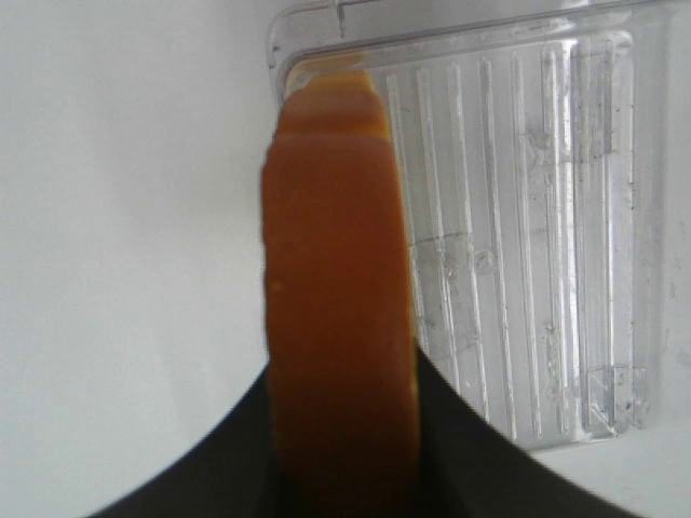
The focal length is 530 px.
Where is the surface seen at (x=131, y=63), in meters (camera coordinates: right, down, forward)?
(-0.072, -0.058, 0.182)

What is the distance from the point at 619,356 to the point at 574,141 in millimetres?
96

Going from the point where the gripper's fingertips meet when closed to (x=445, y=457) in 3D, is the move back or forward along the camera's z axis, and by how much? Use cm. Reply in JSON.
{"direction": "back", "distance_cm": 4.9}

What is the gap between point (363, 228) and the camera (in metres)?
0.07

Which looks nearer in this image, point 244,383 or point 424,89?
point 424,89

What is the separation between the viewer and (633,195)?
0.21 meters

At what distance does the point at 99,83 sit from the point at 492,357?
0.18 meters

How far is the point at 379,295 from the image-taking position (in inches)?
2.70

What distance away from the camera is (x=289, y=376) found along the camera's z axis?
0.228 ft

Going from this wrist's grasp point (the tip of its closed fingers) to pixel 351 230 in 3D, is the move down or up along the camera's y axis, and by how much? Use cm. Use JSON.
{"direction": "up", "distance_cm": 3.2}

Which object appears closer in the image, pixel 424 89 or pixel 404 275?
pixel 404 275

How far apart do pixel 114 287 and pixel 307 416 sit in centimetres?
15.6

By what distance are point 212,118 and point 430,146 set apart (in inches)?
3.14

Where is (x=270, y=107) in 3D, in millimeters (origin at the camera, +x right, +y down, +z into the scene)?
(-26, -46, 190)

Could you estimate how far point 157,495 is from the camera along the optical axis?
6.3cm

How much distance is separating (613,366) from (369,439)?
197 millimetres

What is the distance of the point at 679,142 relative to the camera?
0.21 metres

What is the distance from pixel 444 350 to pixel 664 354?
0.10 metres

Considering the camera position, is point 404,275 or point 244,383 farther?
point 244,383

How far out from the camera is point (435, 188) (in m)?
0.20

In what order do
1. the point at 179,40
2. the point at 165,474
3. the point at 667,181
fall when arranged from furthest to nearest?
the point at 667,181, the point at 179,40, the point at 165,474

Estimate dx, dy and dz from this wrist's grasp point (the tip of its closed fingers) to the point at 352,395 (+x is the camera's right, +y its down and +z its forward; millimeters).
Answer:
(1, -11, -51)

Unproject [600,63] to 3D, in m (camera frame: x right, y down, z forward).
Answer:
(0.093, -0.062, 0.194)

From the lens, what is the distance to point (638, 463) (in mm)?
245

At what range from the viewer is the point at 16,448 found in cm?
21.8

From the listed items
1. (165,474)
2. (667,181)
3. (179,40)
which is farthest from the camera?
(667,181)

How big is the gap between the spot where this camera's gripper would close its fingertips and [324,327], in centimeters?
5.6
